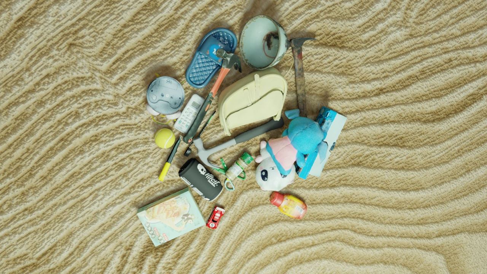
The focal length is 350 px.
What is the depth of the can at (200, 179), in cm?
117.3
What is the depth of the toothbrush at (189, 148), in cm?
117.0
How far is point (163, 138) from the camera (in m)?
1.10
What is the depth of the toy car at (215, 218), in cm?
124.3
